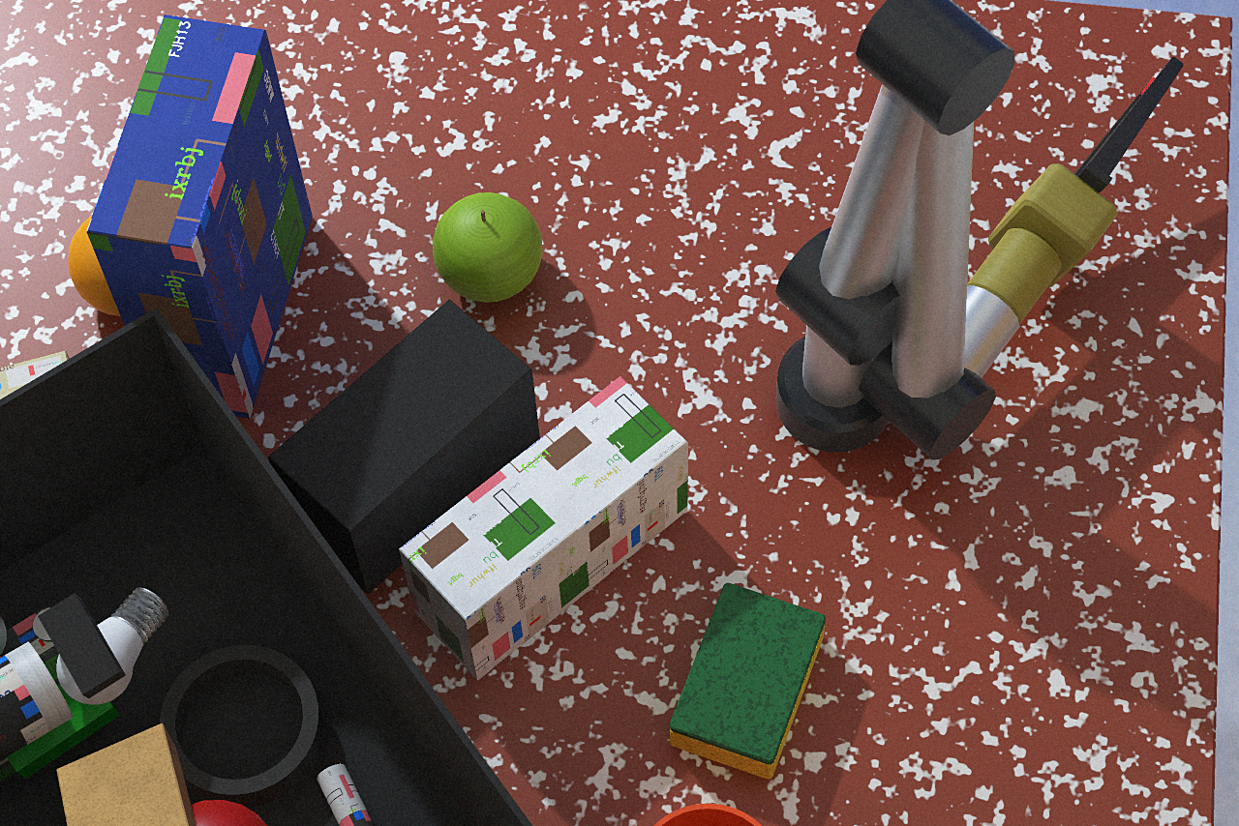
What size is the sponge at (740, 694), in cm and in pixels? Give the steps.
Physical size ≈ 10.4 cm
Edges: (717, 760), (776, 598)
Apparent size = √((776 − 717)² + (760 − 598)²) = 172 px
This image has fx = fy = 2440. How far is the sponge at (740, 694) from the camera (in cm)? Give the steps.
Distance from the camera = focal length × physical size ÷ apparent size = 2440 × 10.4 ÷ 172 = 147.5 cm
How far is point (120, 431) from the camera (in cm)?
148.6
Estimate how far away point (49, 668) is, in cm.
146.1
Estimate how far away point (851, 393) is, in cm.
151.3
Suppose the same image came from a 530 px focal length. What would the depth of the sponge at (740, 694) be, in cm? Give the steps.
Distance from the camera = focal length × physical size ÷ apparent size = 530 × 10.4 ÷ 172 = 32.0 cm
